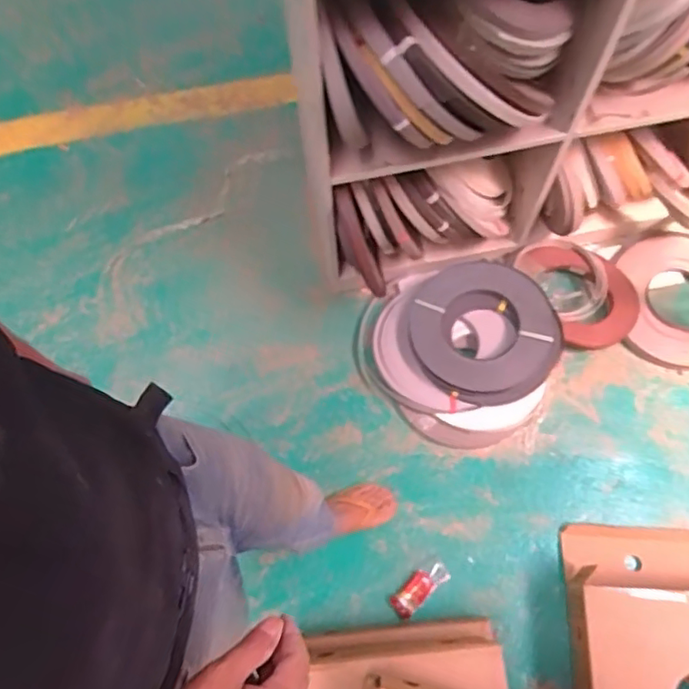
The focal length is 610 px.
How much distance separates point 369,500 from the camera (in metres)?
1.447

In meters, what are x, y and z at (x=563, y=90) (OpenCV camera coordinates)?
(0.456, -0.529, 1.265)

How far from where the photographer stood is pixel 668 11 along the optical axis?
106.5cm

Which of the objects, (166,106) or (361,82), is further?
(166,106)

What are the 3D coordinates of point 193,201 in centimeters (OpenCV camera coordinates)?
(-46.1, -43.8, 185.4)

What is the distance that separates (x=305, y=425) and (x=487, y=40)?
929 mm

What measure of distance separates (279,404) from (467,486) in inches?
20.52

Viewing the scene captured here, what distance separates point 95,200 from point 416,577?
1438mm

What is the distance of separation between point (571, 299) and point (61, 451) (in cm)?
148.6

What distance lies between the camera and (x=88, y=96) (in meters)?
2.003

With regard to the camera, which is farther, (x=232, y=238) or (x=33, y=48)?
(x=33, y=48)

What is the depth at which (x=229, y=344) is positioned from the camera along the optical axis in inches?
66.00

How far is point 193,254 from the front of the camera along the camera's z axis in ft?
5.876

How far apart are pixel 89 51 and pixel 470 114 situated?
5.177ft

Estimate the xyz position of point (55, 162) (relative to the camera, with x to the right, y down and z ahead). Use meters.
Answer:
(-0.904, -0.569, 1.900)

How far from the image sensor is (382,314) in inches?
64.61

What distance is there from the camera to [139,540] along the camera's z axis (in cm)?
41.2

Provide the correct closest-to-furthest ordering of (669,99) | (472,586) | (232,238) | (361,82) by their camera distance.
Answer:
(361,82)
(669,99)
(472,586)
(232,238)

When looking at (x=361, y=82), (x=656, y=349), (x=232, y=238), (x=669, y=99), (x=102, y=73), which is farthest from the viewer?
(x=102, y=73)

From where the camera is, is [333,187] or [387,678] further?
[333,187]

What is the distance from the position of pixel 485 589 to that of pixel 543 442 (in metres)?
0.378

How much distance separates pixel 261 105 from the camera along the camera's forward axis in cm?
193.9

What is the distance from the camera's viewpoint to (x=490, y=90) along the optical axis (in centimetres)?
106.9
